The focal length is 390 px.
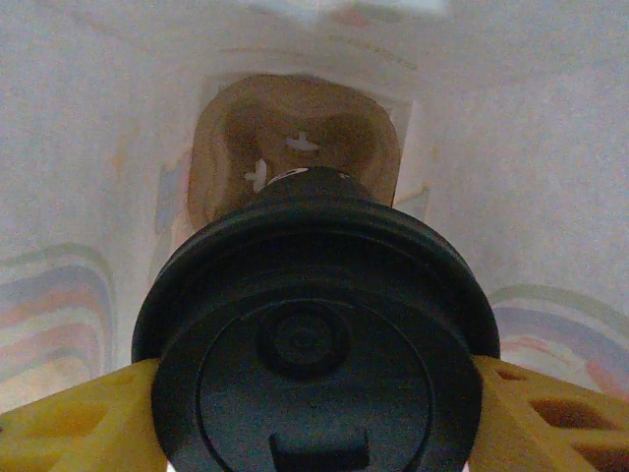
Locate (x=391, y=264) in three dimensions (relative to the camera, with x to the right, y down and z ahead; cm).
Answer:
(1.6, 0.5, 7.6)

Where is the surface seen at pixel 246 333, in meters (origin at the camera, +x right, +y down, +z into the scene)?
(-0.012, 0.018, 0.073)

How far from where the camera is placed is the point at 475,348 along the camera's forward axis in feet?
0.289

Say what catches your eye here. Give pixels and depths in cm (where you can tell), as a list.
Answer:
- brown cardboard insert (296,129)
- takeout coffee (314,324): 7.3 cm

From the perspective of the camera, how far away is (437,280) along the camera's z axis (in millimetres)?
82

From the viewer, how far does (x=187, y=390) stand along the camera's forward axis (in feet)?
0.247

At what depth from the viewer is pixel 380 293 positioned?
68 mm

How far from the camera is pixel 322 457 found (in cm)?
8.0

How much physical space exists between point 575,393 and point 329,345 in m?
0.046

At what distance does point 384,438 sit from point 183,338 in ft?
0.150

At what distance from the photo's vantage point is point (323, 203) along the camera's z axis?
7.7 cm

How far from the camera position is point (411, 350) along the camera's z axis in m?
0.073

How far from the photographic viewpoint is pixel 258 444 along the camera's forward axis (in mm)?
80

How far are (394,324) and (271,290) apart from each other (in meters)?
0.023
